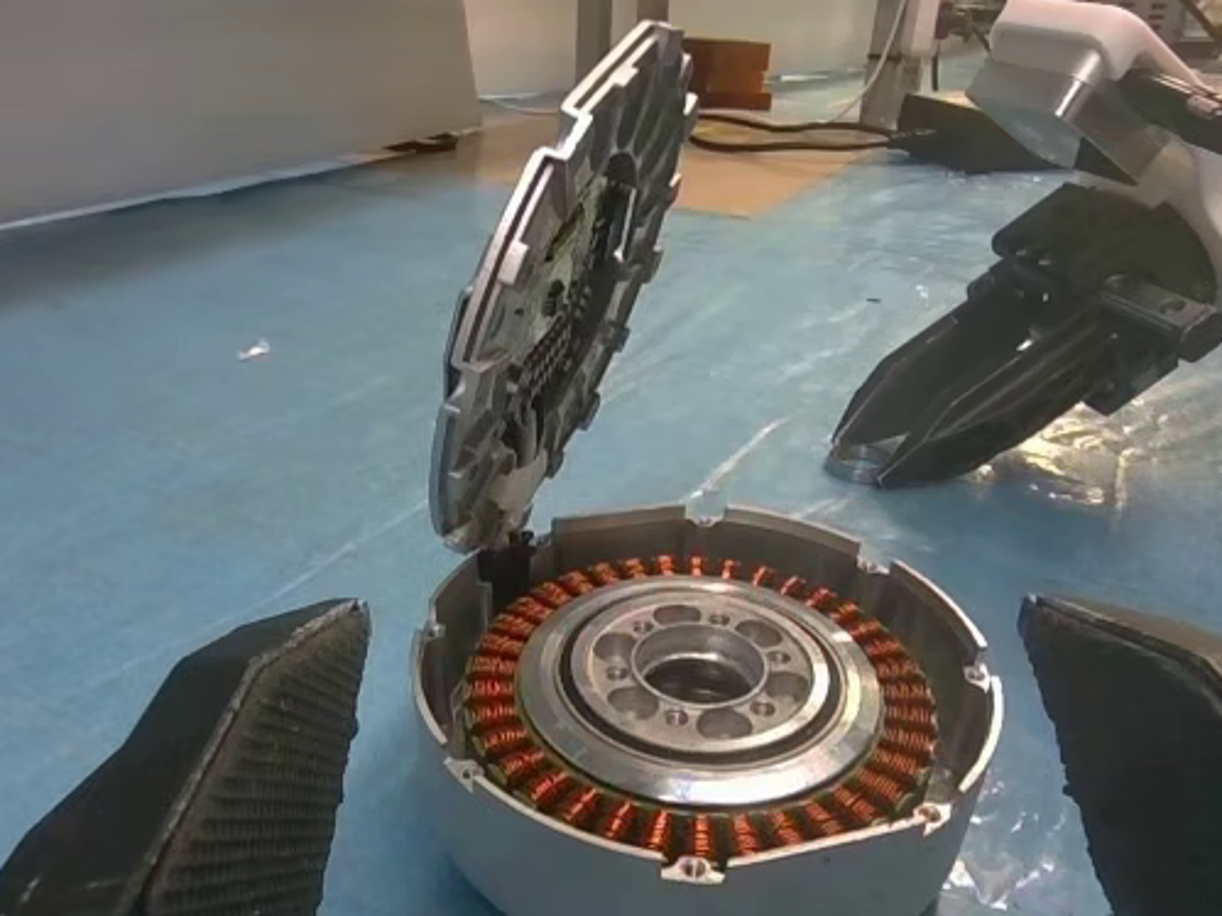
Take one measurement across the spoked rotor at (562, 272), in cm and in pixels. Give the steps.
Actual span ≈ 8.6 cm
Endpoints: (445, 540), (670, 26)
Span in pixels = √((670 − 445)² + (540 − 26)²) = 561 px
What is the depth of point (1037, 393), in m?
0.265
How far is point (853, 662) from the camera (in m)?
0.159
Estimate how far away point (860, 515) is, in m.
0.258
